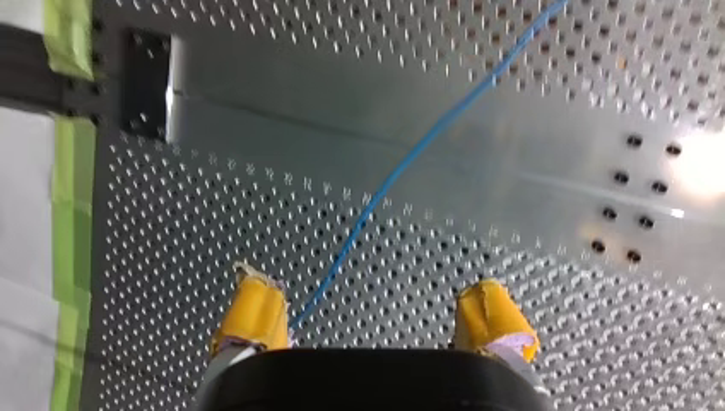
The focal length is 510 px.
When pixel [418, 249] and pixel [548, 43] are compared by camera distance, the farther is pixel [418, 249].
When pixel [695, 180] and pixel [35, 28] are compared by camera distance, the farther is pixel [35, 28].
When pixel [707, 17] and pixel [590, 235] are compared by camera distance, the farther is pixel [590, 235].
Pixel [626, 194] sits 42.8 centimeters from the camera.
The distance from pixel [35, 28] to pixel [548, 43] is 48.4 centimeters.
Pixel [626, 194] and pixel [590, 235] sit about 4.4 centimeters from each other.
